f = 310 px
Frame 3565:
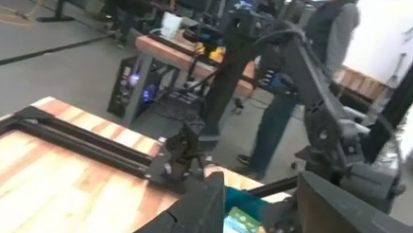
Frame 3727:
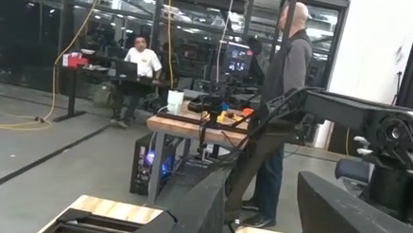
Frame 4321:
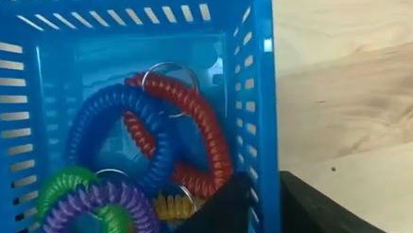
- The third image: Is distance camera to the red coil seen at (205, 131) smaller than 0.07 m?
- No.
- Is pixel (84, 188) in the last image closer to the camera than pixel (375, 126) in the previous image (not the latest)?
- Yes.
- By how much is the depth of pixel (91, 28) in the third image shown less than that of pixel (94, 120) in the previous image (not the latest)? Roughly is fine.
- 4.8 m.
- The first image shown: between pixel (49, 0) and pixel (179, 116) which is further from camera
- Pixel (49, 0).
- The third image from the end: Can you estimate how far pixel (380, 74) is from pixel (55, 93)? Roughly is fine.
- 4.3 m.
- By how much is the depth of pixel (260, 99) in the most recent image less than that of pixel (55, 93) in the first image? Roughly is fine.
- 2.7 m.
